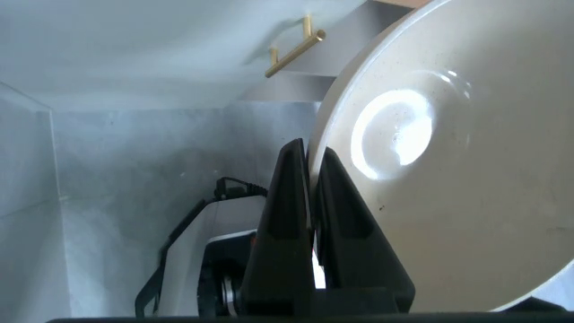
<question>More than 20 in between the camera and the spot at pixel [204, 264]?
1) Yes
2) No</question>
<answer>1</answer>
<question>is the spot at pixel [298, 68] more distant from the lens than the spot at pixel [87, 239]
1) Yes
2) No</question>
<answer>2</answer>
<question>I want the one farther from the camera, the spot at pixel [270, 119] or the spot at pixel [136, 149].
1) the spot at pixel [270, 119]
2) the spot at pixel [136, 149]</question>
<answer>1</answer>
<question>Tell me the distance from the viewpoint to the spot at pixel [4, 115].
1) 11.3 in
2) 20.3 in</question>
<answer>2</answer>
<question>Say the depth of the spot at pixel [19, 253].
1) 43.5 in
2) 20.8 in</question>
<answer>2</answer>
